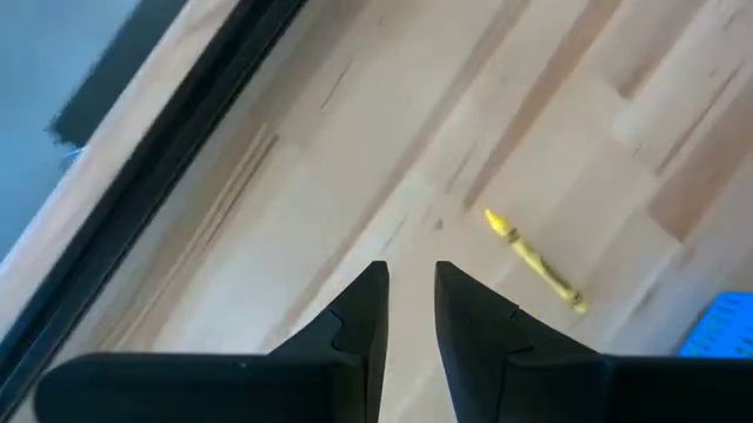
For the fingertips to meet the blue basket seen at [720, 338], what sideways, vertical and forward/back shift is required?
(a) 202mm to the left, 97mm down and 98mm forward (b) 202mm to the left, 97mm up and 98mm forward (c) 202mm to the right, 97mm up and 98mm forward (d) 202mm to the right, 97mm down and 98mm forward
d
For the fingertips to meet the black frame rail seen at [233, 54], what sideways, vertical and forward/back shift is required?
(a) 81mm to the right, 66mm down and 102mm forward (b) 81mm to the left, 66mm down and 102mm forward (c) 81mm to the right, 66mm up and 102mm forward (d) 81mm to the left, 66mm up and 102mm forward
d
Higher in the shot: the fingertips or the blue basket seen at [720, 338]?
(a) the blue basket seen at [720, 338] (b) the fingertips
b
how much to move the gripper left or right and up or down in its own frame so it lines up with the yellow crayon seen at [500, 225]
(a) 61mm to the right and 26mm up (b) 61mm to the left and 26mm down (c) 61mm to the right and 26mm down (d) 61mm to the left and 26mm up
c
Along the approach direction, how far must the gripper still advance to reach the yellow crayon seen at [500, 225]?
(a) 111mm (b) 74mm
a
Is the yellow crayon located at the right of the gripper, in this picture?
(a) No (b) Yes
b
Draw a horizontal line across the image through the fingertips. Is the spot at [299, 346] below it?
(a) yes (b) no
a
